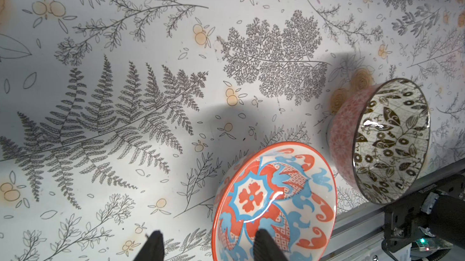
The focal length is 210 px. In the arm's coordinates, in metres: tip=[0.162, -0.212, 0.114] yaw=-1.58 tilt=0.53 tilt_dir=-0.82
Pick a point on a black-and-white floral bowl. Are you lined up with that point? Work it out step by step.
Black-and-white floral bowl: at (389, 139)
Going straight down, the gripper lands at: (162, 167)
Error right in the image ≈ 0.260 m
Error up in the image ≈ 0.008 m
Image right, in the arm's axes = (cos(yaw), sin(yaw)) = (cos(-1.58), sin(-1.58)) = (-0.009, -1.000)
Image up, in the arm's axes = (-sin(yaw), cos(yaw)) = (1.000, -0.009)
Move = error right * image right + error up * image up = 0.260 * (-0.009, -1.000) + 0.008 * (1.000, -0.009) = (0.006, -0.260) m
Goal = tip + move = (0.162, -0.212) + (0.006, -0.260) = (0.168, -0.472) m
Length of the move = sqrt(0.006^2 + (-0.260)^2) = 0.260 m
Lined up (within 0.02 m)? 0.260 >= 0.02, so no
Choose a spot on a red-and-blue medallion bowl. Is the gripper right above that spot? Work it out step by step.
Red-and-blue medallion bowl: at (274, 209)
Going straight down, the gripper lands at: (162, 167)
Error right in the image ≈ 0.111 m
Error up in the image ≈ -0.052 m
Image right, in the arm's axes = (cos(yaw), sin(yaw)) = (cos(-1.58), sin(-1.58)) = (-0.009, -1.000)
Image up, in the arm's axes = (-sin(yaw), cos(yaw)) = (1.000, -0.009)
Move = error right * image right + error up * image up = 0.111 * (-0.009, -1.000) + (-0.052) * (1.000, -0.009) = (-0.053, -0.111) m
Goal = tip + move = (0.162, -0.212) + (-0.053, -0.111) = (0.109, -0.323) m
Length of the move = sqrt((-0.053)^2 + (-0.111)^2) = 0.123 m
Lined up (within 0.02 m)? 0.123 >= 0.02, so no
